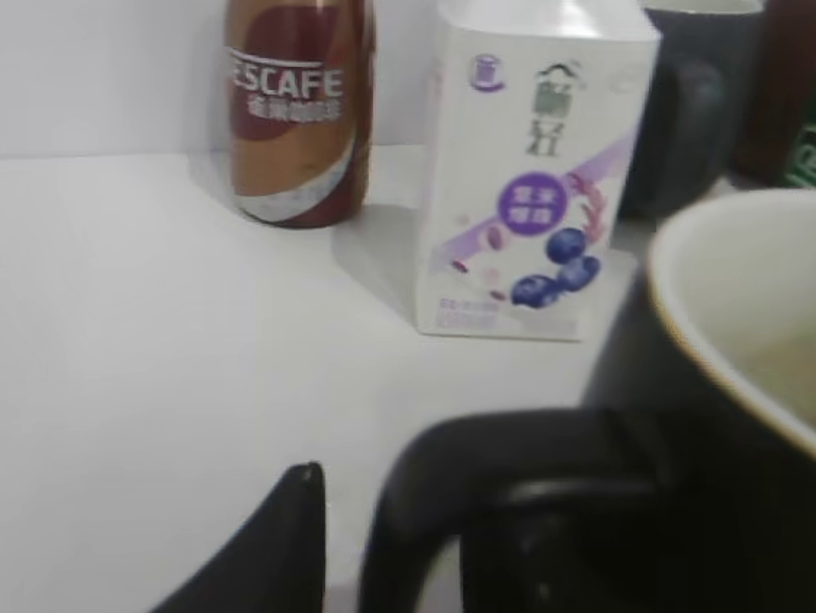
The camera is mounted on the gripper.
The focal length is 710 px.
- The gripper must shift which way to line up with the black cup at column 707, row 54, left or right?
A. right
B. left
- A.
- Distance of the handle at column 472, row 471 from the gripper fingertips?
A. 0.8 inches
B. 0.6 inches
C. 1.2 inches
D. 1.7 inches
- D.
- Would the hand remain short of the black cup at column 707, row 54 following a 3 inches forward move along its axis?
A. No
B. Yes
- B.
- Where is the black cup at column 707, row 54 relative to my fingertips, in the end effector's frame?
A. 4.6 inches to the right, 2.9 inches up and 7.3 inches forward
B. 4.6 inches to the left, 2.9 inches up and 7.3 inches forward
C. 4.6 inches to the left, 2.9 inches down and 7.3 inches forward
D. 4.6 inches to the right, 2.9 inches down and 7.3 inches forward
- A.
